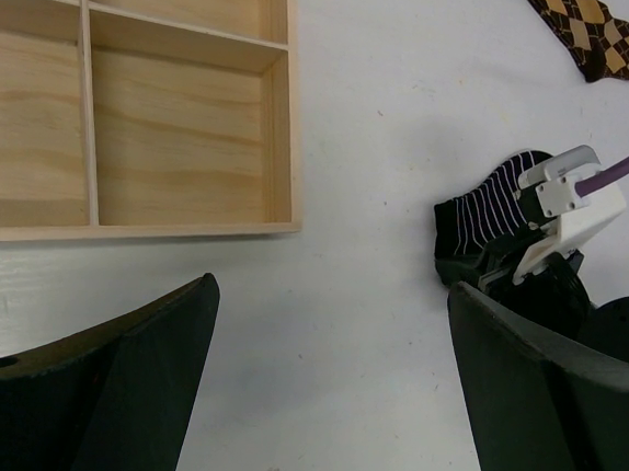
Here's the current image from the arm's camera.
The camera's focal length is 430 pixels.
the wooden tray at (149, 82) L/R of the jaws ... Left
remaining end effector advance to the wooden tray ... 157 mm
